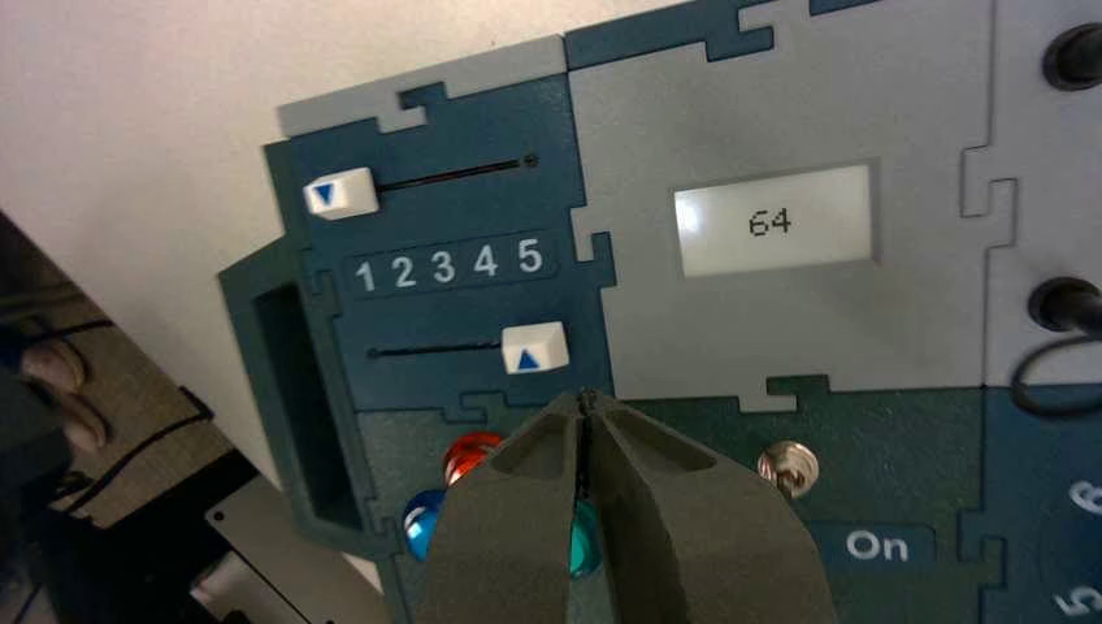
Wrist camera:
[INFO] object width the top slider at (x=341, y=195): 14 mm.
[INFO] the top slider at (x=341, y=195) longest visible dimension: 20 mm.
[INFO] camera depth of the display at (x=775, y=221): 150 mm.
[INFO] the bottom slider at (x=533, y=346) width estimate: 19 mm.
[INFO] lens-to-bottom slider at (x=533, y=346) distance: 163 mm.
